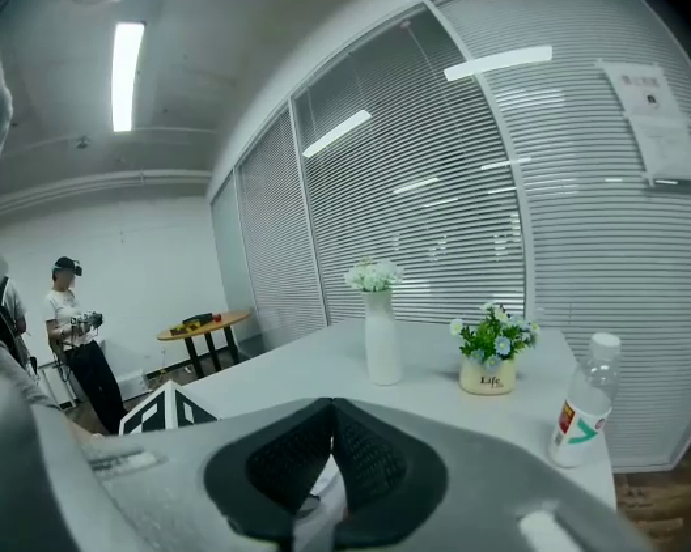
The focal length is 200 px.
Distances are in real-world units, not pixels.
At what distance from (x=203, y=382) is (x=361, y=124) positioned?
1385mm

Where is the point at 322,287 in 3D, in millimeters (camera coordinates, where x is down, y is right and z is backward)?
(73, -152, -1305)

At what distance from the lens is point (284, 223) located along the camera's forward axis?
4.824 ft

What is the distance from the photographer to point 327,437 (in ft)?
0.283

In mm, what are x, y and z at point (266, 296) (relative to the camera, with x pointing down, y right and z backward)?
(191, -777, -1841)

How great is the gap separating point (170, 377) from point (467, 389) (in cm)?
335.4

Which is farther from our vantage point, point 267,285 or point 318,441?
point 267,285

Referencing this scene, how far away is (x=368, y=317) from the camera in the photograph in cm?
47.0

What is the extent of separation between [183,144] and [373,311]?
12.371ft

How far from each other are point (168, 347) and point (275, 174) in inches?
112.33

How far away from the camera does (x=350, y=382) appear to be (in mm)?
479

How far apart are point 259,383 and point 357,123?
1.289m

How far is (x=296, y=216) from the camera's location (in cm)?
137.5

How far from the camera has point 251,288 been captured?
2.029 m

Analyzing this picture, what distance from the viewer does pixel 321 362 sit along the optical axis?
2.024 ft

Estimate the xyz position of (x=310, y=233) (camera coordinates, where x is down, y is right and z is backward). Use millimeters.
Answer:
(-283, -227, -1288)

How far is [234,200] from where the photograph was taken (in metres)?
2.053

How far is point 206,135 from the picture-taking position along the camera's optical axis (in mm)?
2287

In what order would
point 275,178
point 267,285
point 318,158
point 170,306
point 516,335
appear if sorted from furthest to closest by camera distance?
1. point 170,306
2. point 267,285
3. point 275,178
4. point 318,158
5. point 516,335

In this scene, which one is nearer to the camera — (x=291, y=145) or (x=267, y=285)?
(x=291, y=145)

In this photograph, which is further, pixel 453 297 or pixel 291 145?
pixel 291 145

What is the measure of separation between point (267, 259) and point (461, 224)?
1.527m

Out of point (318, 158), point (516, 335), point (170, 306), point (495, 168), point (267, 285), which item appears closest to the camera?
point (516, 335)
